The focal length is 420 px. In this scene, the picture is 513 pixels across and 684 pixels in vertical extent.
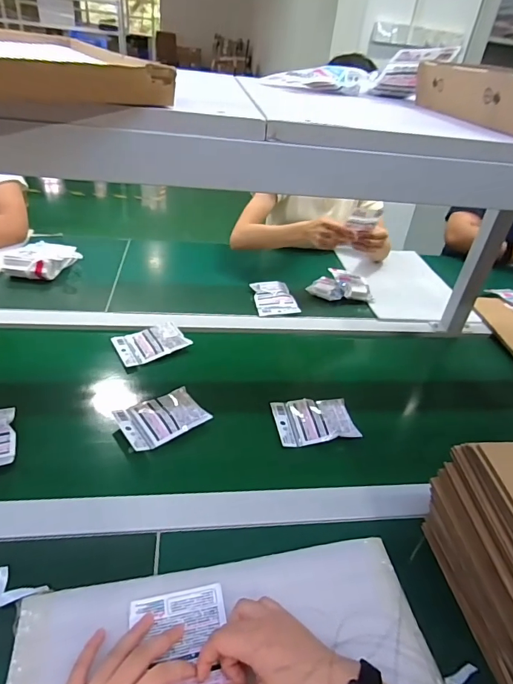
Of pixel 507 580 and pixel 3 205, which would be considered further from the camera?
pixel 3 205

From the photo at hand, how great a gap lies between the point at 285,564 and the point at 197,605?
11.4 centimetres

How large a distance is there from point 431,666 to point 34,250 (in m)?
1.084

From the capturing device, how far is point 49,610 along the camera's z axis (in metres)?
0.444

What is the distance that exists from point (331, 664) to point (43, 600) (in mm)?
299

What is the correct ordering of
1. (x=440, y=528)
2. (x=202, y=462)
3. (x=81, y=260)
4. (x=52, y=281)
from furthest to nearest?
(x=81, y=260) > (x=52, y=281) > (x=202, y=462) > (x=440, y=528)

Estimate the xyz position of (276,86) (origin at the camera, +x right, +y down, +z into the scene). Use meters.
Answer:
(0.027, -0.333, 0.549)

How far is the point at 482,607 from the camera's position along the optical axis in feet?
1.474

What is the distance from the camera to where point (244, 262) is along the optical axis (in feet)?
4.326

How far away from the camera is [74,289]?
3.266 ft

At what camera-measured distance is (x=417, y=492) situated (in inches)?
22.64

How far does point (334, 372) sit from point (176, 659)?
782 millimetres

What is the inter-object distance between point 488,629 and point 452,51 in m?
0.684

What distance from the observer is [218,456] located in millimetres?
647

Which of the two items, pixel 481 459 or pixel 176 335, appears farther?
pixel 176 335

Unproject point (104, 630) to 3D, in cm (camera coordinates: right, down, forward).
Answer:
(-15.2, 28.9, 42.9)

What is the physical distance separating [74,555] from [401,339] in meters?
0.748

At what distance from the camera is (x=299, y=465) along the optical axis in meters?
0.654

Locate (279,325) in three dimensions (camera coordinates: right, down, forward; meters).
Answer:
(0.051, -0.038, 0.948)

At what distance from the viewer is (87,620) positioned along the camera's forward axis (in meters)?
0.440

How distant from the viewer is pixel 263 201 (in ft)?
3.648

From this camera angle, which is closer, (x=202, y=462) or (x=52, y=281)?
(x=202, y=462)

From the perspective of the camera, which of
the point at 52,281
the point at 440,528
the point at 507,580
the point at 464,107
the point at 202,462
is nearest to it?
the point at 507,580
